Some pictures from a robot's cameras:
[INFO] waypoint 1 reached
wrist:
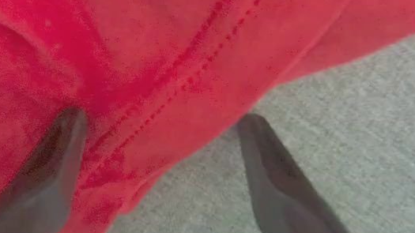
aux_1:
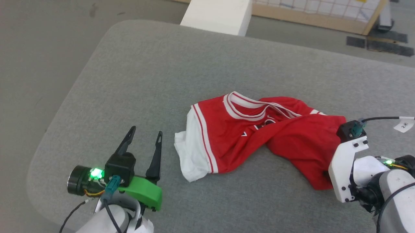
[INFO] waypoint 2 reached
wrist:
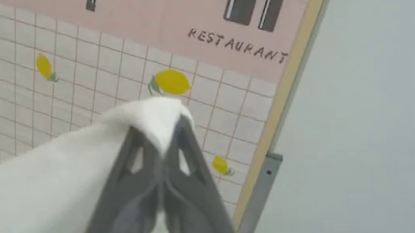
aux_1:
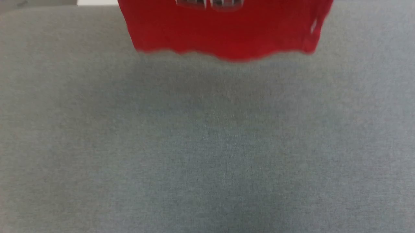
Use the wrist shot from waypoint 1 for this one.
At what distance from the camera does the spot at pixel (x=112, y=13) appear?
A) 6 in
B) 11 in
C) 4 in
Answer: C)
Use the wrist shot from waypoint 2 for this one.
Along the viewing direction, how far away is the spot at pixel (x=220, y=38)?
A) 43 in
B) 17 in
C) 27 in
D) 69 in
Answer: C)
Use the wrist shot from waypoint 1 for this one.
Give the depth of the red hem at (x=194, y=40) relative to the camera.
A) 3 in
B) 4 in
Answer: B)
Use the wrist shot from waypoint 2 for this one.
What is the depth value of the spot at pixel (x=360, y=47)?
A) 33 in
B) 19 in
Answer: A)
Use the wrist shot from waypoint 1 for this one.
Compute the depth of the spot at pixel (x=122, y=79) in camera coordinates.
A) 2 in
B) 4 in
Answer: B)
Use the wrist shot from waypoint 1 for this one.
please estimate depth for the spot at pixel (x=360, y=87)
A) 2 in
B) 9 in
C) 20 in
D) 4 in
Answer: D)
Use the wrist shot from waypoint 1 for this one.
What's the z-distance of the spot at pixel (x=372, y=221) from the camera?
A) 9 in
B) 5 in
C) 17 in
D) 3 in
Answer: B)
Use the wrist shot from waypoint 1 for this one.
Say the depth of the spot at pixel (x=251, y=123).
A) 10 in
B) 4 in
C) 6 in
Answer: B)
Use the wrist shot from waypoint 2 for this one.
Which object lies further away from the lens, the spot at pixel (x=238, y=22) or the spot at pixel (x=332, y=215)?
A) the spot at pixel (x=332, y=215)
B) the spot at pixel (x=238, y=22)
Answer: A)
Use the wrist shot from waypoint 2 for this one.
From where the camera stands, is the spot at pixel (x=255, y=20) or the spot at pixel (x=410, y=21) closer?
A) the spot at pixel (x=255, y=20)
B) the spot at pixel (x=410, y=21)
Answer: A)
